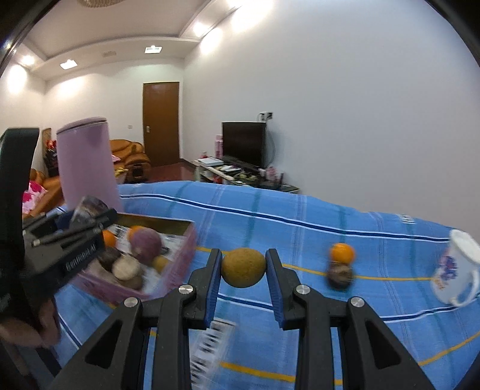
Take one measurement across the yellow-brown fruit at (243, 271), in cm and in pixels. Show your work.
Physical span ≈ 2.6 cm
Opposite edges: (243, 247), (243, 288)
Apparent span = 288 − 247 = 41 px
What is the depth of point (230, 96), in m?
2.114
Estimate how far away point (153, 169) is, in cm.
380.7
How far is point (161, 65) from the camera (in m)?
3.076
